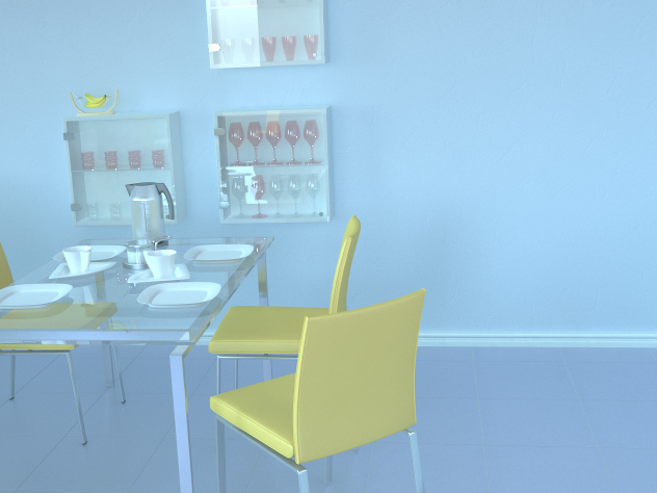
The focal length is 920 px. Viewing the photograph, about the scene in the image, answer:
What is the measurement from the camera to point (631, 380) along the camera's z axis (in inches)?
137

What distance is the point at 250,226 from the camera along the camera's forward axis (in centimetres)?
389

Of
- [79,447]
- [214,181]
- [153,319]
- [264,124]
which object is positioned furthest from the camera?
[214,181]

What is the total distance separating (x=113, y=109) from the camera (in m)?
3.84

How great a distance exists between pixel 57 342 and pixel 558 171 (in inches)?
86.7

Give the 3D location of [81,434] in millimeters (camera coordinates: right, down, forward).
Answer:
(-827, 628, 3047)

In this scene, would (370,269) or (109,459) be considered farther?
(370,269)

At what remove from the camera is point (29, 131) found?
391 centimetres

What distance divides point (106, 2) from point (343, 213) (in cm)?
130

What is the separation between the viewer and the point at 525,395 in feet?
11.0

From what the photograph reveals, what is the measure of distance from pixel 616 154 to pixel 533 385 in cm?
97

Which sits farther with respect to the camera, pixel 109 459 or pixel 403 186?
pixel 403 186

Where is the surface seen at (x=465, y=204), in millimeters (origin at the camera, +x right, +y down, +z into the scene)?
(554, -171, 3774)

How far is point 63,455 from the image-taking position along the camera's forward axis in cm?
299

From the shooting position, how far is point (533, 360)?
12.2 feet

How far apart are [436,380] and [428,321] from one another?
417 millimetres

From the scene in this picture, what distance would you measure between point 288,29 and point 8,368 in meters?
1.81

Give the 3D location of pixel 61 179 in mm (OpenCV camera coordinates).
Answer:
(-1151, -290, 3938)

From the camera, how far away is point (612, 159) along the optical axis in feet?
12.0

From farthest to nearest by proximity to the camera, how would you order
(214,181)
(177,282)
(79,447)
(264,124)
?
(214,181), (264,124), (79,447), (177,282)

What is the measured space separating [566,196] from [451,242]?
0.49 m

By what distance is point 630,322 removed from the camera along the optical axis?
381 centimetres

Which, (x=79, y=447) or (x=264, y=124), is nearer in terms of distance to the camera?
(x=79, y=447)
